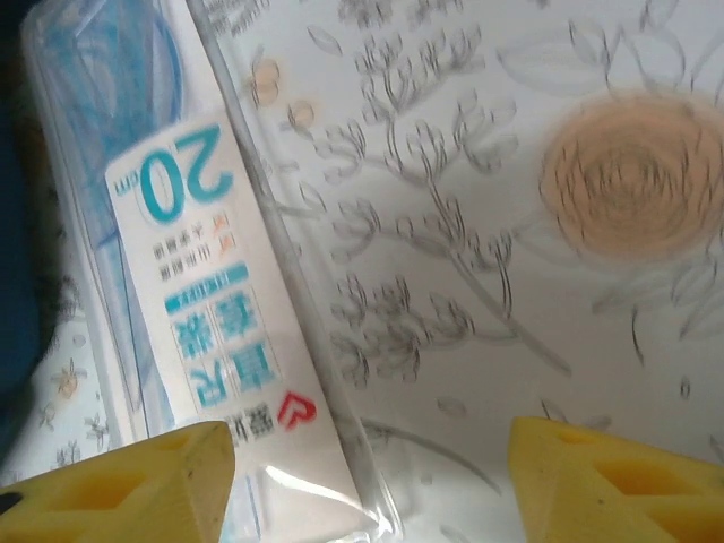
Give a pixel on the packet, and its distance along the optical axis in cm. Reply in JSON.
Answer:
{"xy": [214, 295], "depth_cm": 13.8}

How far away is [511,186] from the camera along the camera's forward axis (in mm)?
108

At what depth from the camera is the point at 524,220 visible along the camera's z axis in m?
0.107

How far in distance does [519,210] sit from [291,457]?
91 mm

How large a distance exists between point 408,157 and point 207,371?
0.291 feet

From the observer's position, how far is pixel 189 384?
0.456 feet

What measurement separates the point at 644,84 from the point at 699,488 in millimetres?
84

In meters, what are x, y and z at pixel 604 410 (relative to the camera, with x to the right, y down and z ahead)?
(0.053, 0.031, 0.097)

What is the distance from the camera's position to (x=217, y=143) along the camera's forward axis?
14.3cm

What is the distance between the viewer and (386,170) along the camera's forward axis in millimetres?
121

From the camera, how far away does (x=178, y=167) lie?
0.479 ft

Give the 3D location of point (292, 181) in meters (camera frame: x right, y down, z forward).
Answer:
(-0.022, -0.027, 0.132)

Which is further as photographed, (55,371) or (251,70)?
(55,371)

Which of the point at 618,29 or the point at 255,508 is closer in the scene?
the point at 618,29

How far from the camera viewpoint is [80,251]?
16.4cm

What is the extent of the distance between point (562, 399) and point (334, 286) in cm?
6.4

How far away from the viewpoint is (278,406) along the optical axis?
0.127 meters

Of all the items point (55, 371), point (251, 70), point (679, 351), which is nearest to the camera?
point (679, 351)
